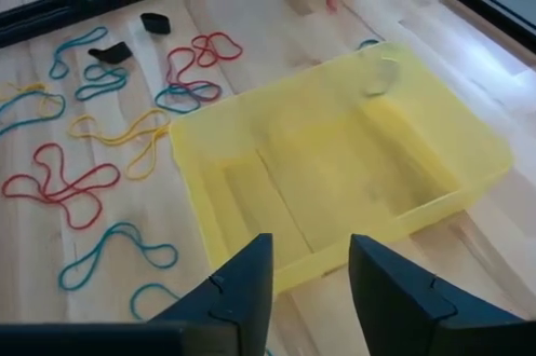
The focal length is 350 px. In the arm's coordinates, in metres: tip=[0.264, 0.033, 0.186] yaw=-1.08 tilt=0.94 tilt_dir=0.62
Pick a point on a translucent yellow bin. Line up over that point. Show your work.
Translucent yellow bin: at (346, 151)
Spot straight below the gripper: (339, 350)
Error right in the picture: about 0.023 m
Error up in the picture: about 0.195 m
Picture right, in the arm's axes = (cos(yaw), sin(yaw)) = (cos(-1.08), sin(-1.08)) = (0.471, -0.882)
Picture up, in the arm's axes = (-sin(yaw), cos(yaw)) = (0.882, 0.471)
Move = error right * picture right + error up * picture up = 0.023 * (0.471, -0.882) + 0.195 * (0.882, 0.471) = (0.183, 0.072) m
Goal = tip + move = (0.264, 0.033) + (0.183, 0.072) = (0.447, 0.105) m
Length of the move = sqrt(0.183^2 + 0.072^2) = 0.197 m
Already lined up (within 0.02 m)? 0.197 >= 0.02, so no
